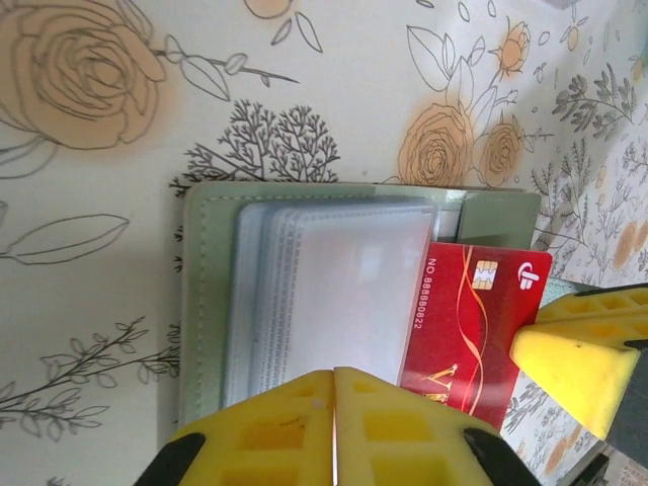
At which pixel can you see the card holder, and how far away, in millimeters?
[207, 304], 95 millimeters

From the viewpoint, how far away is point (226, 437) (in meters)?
0.06

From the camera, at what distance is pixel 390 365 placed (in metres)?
0.14

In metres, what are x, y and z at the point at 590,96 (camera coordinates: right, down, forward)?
(0.134, -0.075, 0.198)

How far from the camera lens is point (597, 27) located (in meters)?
0.18

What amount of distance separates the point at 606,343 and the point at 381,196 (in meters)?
0.09

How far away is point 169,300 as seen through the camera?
92mm

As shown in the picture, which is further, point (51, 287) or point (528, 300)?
point (528, 300)

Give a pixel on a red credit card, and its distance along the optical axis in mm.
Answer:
[471, 323], 148 mm

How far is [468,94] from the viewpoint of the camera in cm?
13.8

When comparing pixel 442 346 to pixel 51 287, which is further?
pixel 442 346

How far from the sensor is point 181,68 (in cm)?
8.0

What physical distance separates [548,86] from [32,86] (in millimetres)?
184

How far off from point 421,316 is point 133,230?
0.10 m

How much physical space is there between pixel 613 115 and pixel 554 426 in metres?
0.26

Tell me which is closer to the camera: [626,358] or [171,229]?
[171,229]

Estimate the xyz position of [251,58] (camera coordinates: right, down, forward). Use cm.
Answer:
(-1.7, -4.2, 8.8)

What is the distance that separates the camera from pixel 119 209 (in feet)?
0.26

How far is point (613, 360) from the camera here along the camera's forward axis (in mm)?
124
